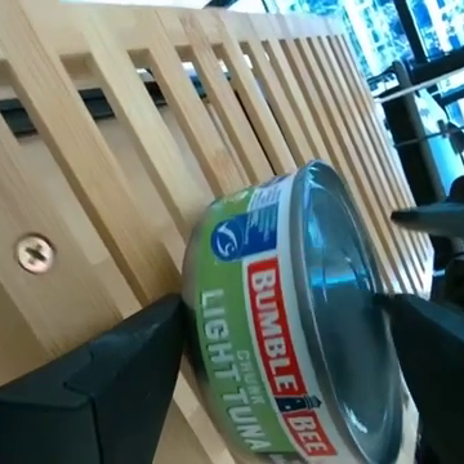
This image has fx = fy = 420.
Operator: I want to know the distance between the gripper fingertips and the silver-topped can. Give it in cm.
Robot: Around 2.5 cm.
